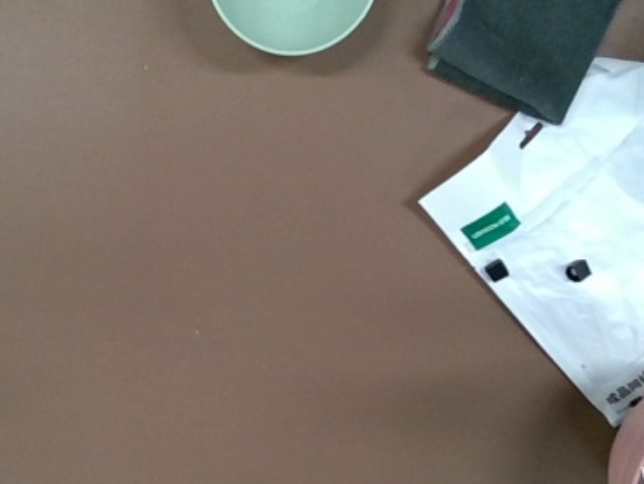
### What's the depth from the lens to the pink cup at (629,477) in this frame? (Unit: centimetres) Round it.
Roughly 53 cm from the viewpoint.

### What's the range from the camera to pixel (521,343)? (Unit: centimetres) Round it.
It's about 58 cm away.

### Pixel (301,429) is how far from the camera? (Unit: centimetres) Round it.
Approximately 57 cm.

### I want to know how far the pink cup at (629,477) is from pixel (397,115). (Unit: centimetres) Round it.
About 33 cm, straight-line.

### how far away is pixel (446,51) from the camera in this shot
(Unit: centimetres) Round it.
I'd estimate 52 cm.

